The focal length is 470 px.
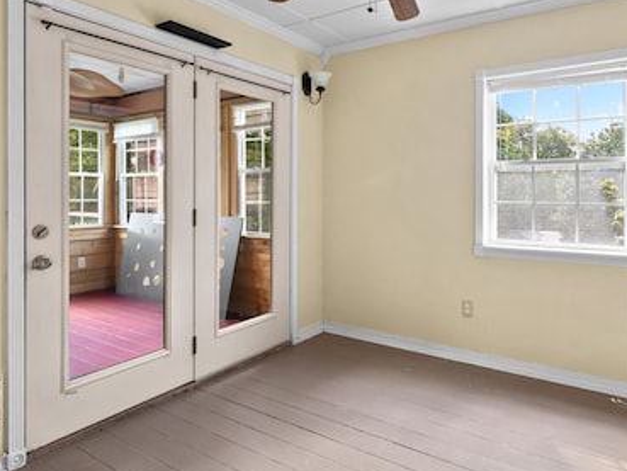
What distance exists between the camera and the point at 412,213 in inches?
145

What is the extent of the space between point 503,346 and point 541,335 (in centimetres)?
27

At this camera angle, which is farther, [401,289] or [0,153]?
[401,289]

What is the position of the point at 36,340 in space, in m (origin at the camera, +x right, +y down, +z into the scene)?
(-1.31, 0.49, 2.40)

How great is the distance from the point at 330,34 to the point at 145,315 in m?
2.50

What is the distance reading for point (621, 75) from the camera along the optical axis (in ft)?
9.06

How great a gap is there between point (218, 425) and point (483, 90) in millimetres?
2738

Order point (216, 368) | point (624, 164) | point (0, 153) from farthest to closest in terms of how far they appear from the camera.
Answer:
point (216, 368)
point (624, 164)
point (0, 153)

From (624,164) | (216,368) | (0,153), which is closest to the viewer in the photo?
(0,153)

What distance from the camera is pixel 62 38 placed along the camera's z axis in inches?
92.7

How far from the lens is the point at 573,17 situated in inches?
112

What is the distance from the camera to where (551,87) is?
3042 mm

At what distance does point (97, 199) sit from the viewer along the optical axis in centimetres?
284

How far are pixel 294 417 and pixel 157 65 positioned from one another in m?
2.19

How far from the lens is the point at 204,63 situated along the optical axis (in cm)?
306

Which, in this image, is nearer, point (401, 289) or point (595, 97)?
point (595, 97)

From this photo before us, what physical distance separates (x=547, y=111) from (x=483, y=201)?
2.49ft

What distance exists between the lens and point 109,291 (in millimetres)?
3026

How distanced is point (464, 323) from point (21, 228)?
9.31 ft

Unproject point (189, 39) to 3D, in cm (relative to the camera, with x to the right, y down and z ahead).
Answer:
(-77, -123, 292)

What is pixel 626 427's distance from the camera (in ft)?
8.35

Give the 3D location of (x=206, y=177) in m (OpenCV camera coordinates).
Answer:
(-0.70, -0.39, 3.15)

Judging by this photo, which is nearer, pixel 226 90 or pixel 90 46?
pixel 90 46
